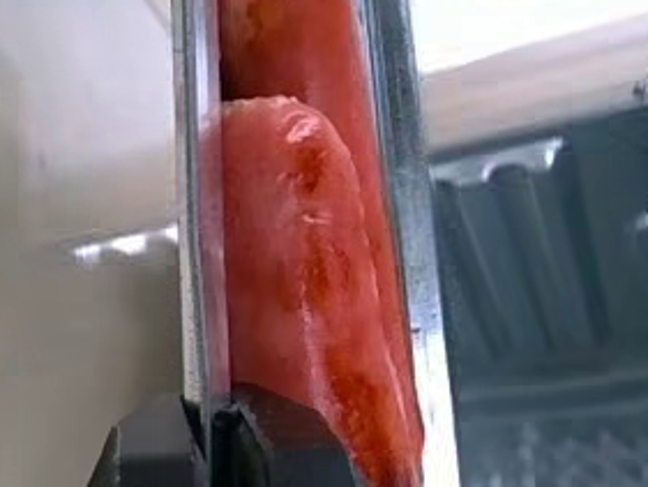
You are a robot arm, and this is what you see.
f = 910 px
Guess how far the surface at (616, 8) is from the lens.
approx. 281 millimeters

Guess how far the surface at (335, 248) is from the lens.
approx. 102 millimeters

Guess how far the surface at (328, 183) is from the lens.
approx. 105 millimeters

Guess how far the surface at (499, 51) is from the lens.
approx. 288 millimeters

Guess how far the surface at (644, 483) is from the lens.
approx. 365 millimeters

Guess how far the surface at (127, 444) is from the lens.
approx. 79 millimeters

